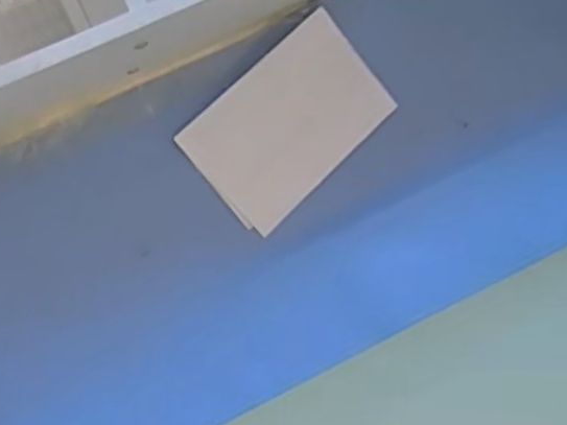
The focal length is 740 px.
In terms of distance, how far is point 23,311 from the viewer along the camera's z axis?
1.769 feet

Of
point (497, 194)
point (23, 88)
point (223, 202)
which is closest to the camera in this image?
point (23, 88)

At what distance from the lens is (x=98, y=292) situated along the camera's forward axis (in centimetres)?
55.4

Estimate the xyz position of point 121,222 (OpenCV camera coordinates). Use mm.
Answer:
(-126, 8, 559)

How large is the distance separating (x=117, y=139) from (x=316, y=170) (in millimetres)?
167

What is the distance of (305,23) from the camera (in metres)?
0.61

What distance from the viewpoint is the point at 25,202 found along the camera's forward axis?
54.1 cm

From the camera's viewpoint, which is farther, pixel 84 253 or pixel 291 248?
pixel 291 248

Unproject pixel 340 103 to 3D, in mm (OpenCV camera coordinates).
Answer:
(45, -89, 618)

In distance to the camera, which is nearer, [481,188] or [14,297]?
[14,297]

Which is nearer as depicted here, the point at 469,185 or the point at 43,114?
the point at 43,114

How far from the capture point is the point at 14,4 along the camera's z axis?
1.844 ft

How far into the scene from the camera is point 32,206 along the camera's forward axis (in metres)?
0.54

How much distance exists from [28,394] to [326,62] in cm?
35.1

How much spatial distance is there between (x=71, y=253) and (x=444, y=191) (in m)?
0.32

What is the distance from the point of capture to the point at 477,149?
66.4cm

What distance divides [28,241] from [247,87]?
0.21 metres

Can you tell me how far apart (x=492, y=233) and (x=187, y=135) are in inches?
10.67

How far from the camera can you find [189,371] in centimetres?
56.8

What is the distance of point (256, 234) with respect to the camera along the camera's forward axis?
601 mm

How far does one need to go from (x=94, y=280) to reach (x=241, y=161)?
0.15 m

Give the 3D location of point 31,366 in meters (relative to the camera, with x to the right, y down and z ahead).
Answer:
(-0.190, 0.117, 0.535)

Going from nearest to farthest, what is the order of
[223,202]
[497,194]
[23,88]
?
[23,88] → [223,202] → [497,194]
